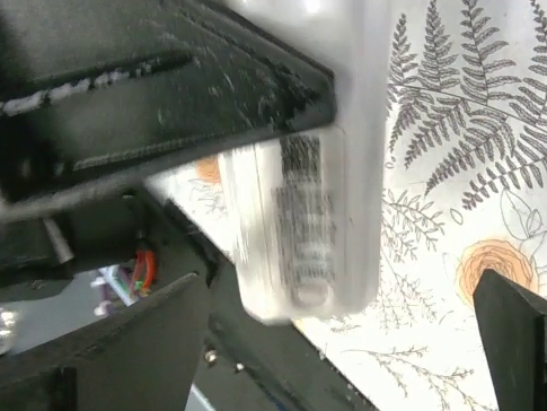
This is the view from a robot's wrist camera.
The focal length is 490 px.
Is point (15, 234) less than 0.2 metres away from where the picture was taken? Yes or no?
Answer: no
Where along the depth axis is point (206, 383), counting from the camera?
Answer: Its depth is about 395 millimetres.
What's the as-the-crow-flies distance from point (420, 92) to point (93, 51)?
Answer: They're about 173 millimetres apart.
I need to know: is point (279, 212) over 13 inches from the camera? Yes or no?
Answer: no
